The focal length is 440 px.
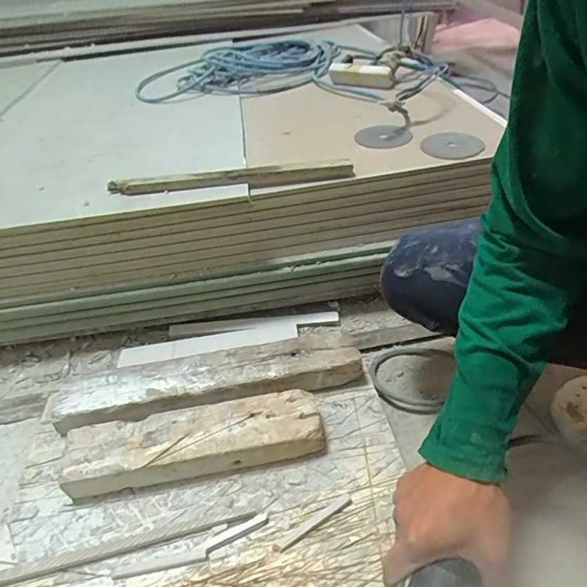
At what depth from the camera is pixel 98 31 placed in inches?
56.43

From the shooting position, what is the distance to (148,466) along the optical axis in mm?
524

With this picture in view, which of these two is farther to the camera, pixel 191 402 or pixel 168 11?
pixel 168 11

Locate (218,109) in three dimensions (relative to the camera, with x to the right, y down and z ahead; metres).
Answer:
(-0.169, -0.416, 1.002)

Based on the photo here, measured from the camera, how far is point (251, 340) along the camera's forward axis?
80.0cm

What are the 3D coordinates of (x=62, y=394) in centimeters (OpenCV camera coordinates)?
(-32.3, 14.2, 61.9)

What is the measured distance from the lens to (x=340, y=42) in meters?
1.33

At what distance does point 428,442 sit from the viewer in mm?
430

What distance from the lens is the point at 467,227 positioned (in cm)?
51.0

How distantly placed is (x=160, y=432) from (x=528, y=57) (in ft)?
1.74

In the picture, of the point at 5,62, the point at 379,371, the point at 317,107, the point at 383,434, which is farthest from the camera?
the point at 5,62

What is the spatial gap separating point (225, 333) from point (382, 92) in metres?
0.61

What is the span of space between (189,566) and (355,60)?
1.01m

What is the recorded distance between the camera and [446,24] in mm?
2346

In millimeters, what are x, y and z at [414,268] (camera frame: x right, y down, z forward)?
(139, -29, 508)

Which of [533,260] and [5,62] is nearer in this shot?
[533,260]

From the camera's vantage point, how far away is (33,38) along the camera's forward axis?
1457 mm

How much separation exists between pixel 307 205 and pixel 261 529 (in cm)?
44.6

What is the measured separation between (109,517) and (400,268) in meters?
0.45

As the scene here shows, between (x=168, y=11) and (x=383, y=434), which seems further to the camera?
(x=168, y=11)

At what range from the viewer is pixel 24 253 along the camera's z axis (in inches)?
25.97

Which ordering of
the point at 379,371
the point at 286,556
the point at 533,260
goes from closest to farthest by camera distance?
the point at 533,260, the point at 286,556, the point at 379,371

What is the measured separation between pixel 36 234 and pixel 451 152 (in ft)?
2.12
